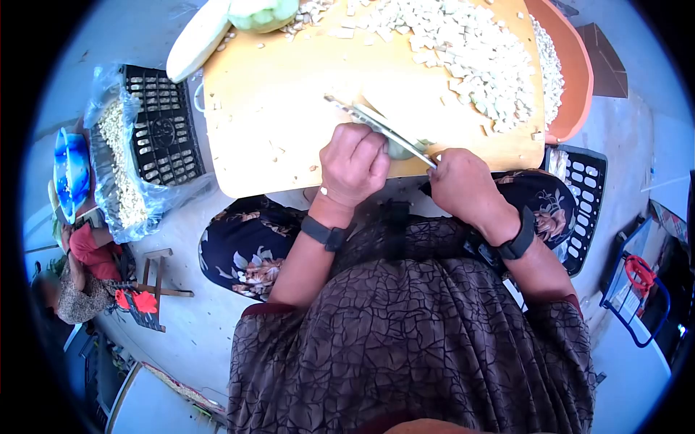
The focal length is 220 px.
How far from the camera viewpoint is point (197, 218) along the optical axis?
0.671 meters

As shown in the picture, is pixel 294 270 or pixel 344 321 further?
pixel 294 270

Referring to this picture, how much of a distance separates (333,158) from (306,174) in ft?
0.314

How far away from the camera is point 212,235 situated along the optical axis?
262 mm

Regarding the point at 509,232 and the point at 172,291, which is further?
the point at 172,291

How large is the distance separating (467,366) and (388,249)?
0.680ft

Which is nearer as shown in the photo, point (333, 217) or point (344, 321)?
point (344, 321)

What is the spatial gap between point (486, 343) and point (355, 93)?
33.8cm

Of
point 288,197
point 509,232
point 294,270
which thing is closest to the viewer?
point 509,232

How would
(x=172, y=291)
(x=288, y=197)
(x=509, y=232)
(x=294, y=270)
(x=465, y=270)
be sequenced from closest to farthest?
(x=509, y=232), (x=465, y=270), (x=294, y=270), (x=288, y=197), (x=172, y=291)

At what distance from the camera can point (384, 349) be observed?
17.8 centimetres

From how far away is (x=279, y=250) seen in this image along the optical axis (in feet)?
1.059

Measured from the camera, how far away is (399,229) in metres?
0.351

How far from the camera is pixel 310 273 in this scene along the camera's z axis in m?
0.286

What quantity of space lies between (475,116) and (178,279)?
4.295 ft

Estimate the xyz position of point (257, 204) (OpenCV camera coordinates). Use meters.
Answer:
(-0.218, -0.035, 0.409)

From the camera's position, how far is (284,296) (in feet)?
0.899

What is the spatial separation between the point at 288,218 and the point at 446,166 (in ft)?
0.941

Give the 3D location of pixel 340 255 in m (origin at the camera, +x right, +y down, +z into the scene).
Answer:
(-0.040, 0.055, 0.351)

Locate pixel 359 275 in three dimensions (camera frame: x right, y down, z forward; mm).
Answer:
(-7, 64, 256)

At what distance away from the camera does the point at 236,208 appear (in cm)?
35.7

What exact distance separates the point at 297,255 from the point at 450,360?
0.231 meters

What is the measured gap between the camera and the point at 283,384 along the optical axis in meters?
0.156
